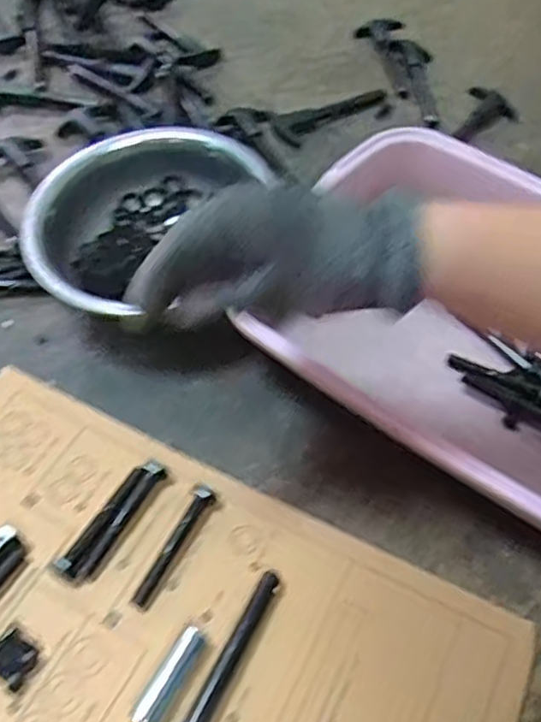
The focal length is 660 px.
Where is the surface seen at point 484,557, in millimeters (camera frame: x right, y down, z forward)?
(129, 118, 393)

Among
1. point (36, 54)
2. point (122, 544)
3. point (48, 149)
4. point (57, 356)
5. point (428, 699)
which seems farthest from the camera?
point (36, 54)

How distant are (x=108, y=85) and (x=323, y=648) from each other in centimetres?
57.2

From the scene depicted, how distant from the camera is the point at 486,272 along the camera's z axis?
28.6cm

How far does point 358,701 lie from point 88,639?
0.485 feet

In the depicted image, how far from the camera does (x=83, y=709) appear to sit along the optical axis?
349mm

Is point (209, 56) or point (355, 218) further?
point (209, 56)

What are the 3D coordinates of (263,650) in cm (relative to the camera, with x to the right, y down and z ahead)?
(-0.3, 15.5, 36.0)

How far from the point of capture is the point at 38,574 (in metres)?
0.387

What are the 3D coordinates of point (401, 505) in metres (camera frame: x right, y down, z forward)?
(0.084, 0.091, 0.416)

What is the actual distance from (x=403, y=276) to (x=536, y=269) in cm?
5.9

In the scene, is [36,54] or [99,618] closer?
[99,618]

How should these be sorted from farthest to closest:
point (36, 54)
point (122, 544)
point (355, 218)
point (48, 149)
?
point (36, 54) → point (48, 149) → point (122, 544) → point (355, 218)

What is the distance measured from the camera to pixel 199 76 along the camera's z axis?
2.263 feet

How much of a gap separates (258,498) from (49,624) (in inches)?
5.24

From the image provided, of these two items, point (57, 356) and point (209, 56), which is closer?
point (57, 356)

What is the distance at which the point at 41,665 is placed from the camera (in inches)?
14.23

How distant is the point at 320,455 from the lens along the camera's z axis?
1.429ft

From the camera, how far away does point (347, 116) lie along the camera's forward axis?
0.647m

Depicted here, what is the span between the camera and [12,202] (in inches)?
22.44

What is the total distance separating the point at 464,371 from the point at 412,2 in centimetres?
55.4

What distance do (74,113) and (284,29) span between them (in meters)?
0.282

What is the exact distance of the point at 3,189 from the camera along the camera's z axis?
1.944 ft
